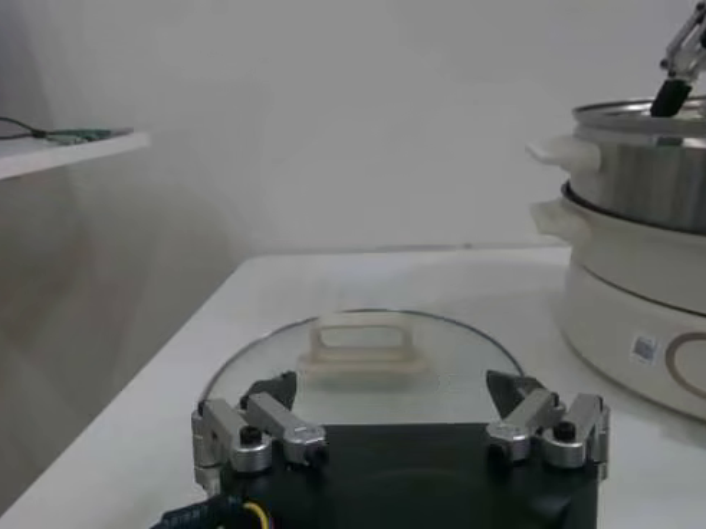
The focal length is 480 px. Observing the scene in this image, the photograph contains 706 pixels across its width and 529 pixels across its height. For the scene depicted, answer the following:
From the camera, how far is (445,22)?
0.645m

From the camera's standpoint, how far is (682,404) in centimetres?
34.0

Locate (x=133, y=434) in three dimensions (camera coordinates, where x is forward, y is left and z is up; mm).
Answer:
(387, 179, -139)

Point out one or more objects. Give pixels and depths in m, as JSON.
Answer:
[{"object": "cover", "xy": [364, 367], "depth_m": 0.406}]

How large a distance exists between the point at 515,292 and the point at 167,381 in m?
0.410

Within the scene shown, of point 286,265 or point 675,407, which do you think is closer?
point 675,407

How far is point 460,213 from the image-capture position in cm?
73.6

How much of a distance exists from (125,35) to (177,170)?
0.205 m

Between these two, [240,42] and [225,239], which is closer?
[240,42]

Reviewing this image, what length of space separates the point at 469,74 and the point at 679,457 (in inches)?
20.99

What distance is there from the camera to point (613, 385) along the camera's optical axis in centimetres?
39.6

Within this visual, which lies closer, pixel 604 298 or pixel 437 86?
pixel 604 298

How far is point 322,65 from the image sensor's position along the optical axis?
68.7cm

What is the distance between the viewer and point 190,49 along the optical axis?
2.314 feet

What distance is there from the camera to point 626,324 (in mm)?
364

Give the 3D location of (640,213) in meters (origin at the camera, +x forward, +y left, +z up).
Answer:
(0.336, -0.208, 0.037)

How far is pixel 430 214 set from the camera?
29.27 inches

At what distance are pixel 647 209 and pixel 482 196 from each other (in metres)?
0.398
